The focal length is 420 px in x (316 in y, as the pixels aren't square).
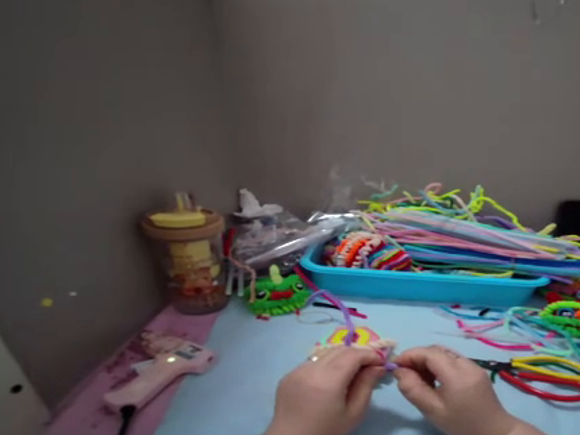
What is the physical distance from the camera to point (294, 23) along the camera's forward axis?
2.355 feet

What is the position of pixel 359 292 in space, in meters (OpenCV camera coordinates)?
(0.102, 0.147, 0.610)

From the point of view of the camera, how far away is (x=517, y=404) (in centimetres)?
37.3

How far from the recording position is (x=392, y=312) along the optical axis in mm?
571

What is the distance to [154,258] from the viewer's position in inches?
22.85

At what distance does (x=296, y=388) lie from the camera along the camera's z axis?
33.2cm

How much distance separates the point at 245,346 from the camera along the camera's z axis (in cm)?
50.1

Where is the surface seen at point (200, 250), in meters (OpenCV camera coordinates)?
(-0.104, 0.057, 0.559)

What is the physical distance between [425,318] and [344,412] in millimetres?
278

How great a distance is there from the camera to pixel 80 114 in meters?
0.674

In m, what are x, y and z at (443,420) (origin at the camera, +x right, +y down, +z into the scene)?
(0.120, 0.216, 0.298)

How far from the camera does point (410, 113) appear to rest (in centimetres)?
74.0

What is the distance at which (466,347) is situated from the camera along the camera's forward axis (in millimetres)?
480

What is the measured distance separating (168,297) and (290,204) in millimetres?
329
